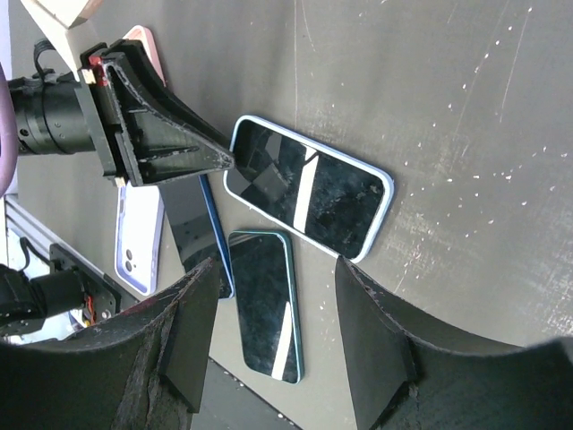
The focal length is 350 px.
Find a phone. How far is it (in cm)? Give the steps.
Pixel: (327, 196)
Edge pixels: (285, 227), (321, 144)
Size in the image = sqrt((321 - 285)^2 + (227 - 144)^2) = 90 px
Physical size: about 7.7 cm
Depth = focal length * physical size / size in the image = 350 * 7.7 / 90 = 29.9 cm
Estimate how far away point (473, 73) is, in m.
0.213
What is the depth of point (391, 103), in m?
0.244
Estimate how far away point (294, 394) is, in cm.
34.0
